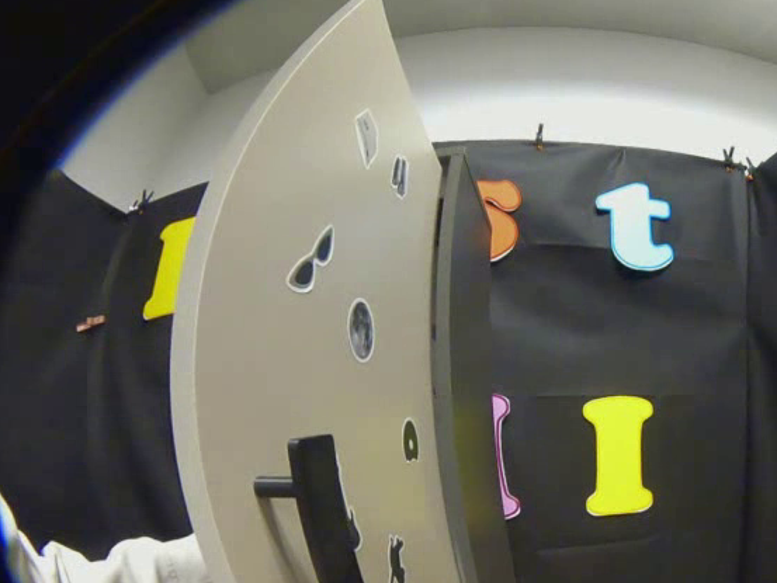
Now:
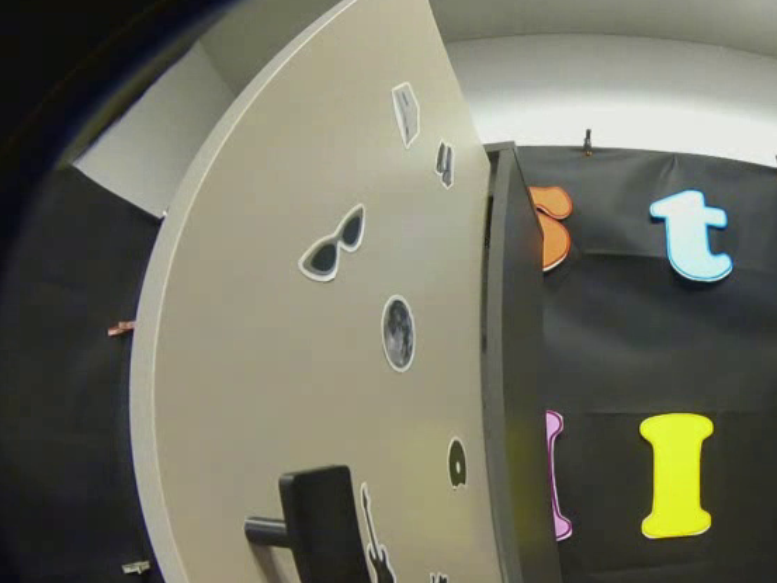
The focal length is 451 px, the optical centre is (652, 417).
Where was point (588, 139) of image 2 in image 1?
[540, 133]
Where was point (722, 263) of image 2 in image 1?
[664, 253]
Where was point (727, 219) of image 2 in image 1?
[670, 211]
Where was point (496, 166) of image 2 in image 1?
[447, 169]
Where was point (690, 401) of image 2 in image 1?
[631, 384]
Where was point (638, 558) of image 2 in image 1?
[583, 535]
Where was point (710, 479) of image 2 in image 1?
[650, 459]
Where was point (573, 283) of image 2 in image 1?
[520, 272]
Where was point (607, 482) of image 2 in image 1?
[552, 462]
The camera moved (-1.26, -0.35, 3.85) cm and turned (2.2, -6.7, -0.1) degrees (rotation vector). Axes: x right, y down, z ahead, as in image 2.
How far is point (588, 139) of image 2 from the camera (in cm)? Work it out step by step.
Same point in image 1: (540, 133)
Lens distortion: too large to triangulate
Depth ≈ 88.3 cm
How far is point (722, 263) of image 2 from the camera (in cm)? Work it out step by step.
Same point in image 1: (664, 253)
Lens distortion: too large to triangulate
Depth ≈ 101.3 cm
